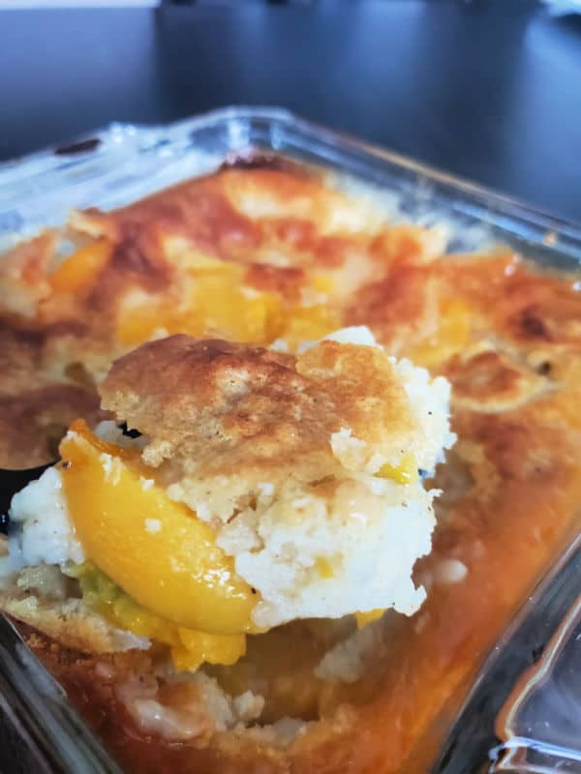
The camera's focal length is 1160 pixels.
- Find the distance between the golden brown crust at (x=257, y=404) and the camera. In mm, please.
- 233 millimeters.
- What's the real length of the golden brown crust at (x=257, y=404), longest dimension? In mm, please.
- 63 millimeters.
